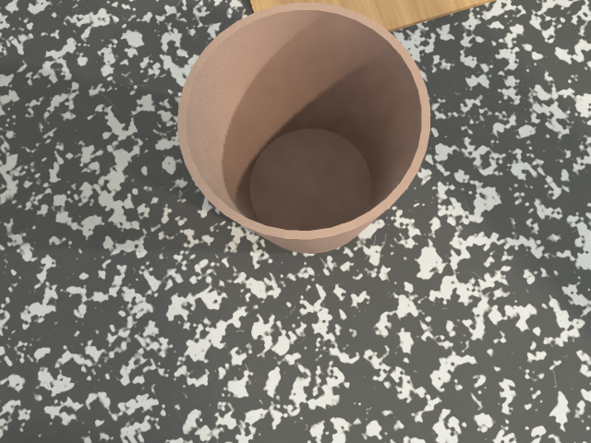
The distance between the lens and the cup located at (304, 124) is 13.4 in.
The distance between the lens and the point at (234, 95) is 11.6 in.
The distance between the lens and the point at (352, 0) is 14.2 in.
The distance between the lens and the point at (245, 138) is 12.6 in.
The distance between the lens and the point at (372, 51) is 10.8 in.
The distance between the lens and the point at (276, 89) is 12.2 in.
